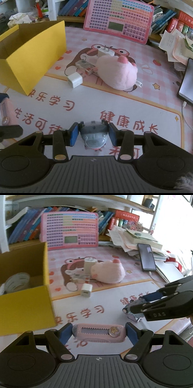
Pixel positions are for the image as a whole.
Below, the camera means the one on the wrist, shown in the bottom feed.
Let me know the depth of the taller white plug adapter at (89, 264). around 36.7 cm
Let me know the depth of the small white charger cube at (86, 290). around 29.5 cm
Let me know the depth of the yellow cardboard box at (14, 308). around 14.6 cm
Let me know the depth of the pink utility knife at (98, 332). around 13.3 cm
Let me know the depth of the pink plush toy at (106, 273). around 32.9 cm
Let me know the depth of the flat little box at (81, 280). around 34.3 cm
